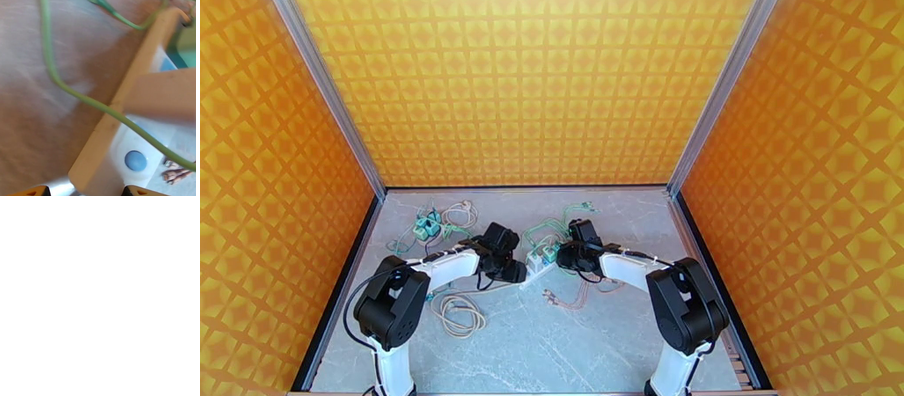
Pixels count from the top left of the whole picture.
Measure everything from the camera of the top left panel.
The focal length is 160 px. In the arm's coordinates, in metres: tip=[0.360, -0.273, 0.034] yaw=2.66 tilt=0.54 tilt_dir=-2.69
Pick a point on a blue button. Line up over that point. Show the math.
Blue button: pixel (135, 160)
Where the gripper would land: (88, 189)
Error right in the image ≈ 0.030 m
Error up in the image ≈ 0.018 m
Image right, in the arm's axes = (cos(yaw), sin(yaw)) = (cos(2.66), sin(2.66)) = (-0.886, 0.463)
Image up, in the arm's axes = (-sin(yaw), cos(yaw)) = (-0.463, -0.886)
Move = error right × image right + error up × image up = 0.030 × (-0.886, 0.463) + 0.018 × (-0.463, -0.886) = (-0.035, -0.002) m
New position = tip + move = (0.360, -0.273) + (-0.035, -0.002) = (0.325, -0.275) m
Length of the move = √((-0.035)² + (-0.002)²) = 0.035 m
Lined up before moving (within 0.02 m)? 0.035 ≥ 0.02, so no
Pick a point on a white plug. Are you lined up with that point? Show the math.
White plug: pixel (171, 93)
Where the gripper would land: (88, 189)
Error right in the image ≈ 0.028 m
Error up in the image ≈ 0.059 m
Image right, in the arm's axes = (cos(yaw), sin(yaw)) = (cos(2.66), sin(2.66)) = (-0.886, 0.463)
Image up, in the arm's axes = (-sin(yaw), cos(yaw)) = (-0.463, -0.886)
Move = error right × image right + error up × image up = 0.028 × (-0.886, 0.463) + 0.059 × (-0.463, -0.886) = (-0.052, -0.039) m
New position = tip + move = (0.360, -0.273) + (-0.052, -0.039) = (0.308, -0.312) m
Length of the move = √((-0.052)² + (-0.039)²) = 0.065 m
Lined up (within 0.02 m)? 0.065 ≥ 0.02, so no
